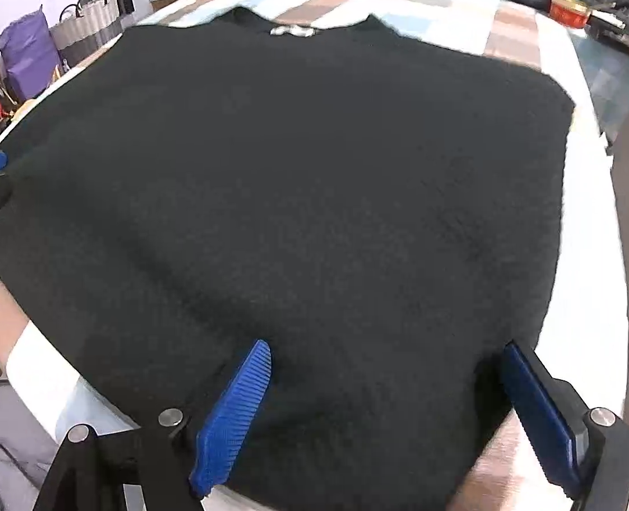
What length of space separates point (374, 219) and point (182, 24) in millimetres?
493

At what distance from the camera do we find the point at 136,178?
0.640ft

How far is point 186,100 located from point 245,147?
95 mm

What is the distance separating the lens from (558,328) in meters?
0.139

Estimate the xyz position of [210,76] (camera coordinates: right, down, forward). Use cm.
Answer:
(-9.3, -14.7, 26.7)

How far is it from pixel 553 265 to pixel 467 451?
97 millimetres

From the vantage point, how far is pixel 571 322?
140mm

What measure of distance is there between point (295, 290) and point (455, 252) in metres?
0.070

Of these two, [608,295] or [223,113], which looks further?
[223,113]

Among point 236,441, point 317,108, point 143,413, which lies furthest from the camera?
point 317,108

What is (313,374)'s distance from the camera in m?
0.122

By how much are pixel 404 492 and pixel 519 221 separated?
0.132m

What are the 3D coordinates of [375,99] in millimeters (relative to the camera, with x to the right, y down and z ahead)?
(38, -105, 222)

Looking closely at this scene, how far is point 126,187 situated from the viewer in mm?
191

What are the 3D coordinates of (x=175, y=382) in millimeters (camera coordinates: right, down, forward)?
(-56, 48, 126)

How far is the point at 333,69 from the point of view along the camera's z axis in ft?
0.823

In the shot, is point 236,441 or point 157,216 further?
point 157,216

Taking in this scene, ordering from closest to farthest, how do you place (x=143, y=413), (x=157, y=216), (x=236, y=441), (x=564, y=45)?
(x=236, y=441)
(x=143, y=413)
(x=157, y=216)
(x=564, y=45)

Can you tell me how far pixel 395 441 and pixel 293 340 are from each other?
0.051m

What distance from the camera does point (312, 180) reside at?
0.588 feet

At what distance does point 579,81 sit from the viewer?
279 millimetres

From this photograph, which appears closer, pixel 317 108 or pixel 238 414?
pixel 238 414

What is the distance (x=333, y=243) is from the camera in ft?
0.505
